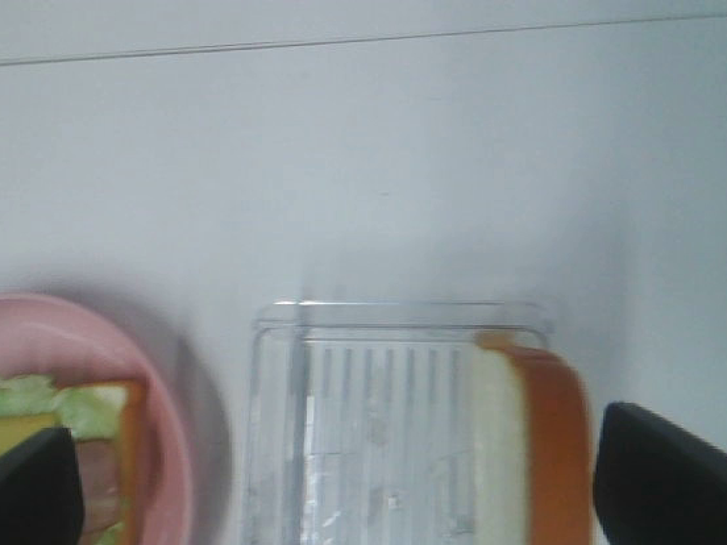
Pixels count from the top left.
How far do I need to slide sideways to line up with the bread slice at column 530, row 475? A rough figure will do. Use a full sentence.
The sideways correction needed to align the end effector with the bread slice at column 530, row 475 is 6 cm to the right.
